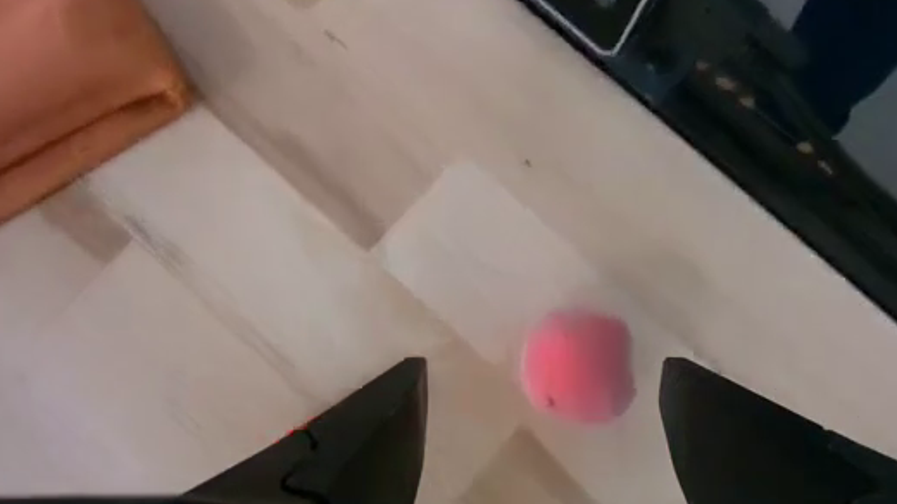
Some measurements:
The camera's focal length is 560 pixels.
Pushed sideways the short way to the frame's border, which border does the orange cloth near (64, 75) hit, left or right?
left
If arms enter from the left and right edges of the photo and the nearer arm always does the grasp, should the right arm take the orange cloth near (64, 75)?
no
